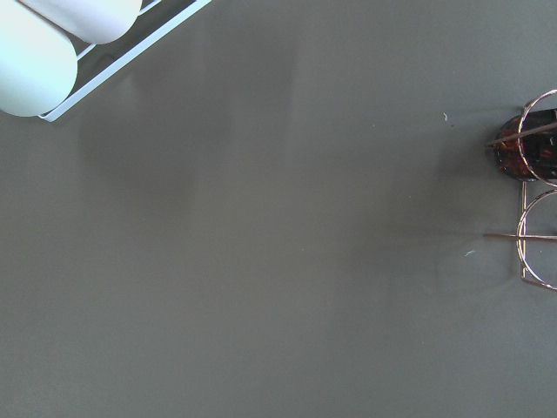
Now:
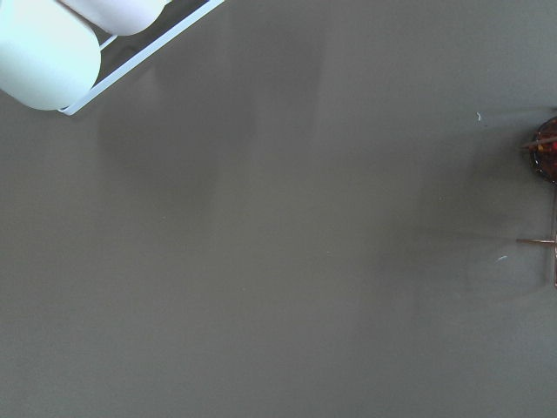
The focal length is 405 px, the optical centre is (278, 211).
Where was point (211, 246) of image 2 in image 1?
[191, 246]
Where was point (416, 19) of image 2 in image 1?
[384, 25]
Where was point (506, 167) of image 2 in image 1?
[473, 165]
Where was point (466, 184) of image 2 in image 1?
[435, 182]
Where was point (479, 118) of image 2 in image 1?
[445, 118]
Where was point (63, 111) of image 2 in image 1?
[44, 117]
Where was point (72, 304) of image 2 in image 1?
[55, 305]
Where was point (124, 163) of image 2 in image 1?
[104, 167]
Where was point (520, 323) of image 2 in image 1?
[489, 314]
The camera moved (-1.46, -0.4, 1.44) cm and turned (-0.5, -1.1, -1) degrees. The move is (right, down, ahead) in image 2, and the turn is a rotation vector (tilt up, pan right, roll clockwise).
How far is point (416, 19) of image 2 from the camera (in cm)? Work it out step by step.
Match in image 1: (384, 25)
Lens distortion: small
Without the rotation = (384, 25) rotated by (0.5, 1.1, 1) degrees = (396, 22)
Parallax in x = 396 − 416 = -20 px
Pixels from centre = 396 − 278 = 118 px
Depth = (focal length × move right − pixels from centre × move ahead) ÷ parallax = (405 × (-1.46) − 118 × 1.44) ÷ (-20) = (-591.3 − 169.92) ÷ (-20) = -761.22 ÷ (-20) = 38.1 cm
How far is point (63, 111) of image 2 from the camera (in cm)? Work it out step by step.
Match in image 1: (44, 117)
Lens distortion: small
Without the rotation = (44, 117) rotated by (0.5, 1.1, 1) degrees = (55, 110)
Parallax in x = 55 − 63 = -8 px, too small to triangulate
Depth by eye ≈ 36.4 cm
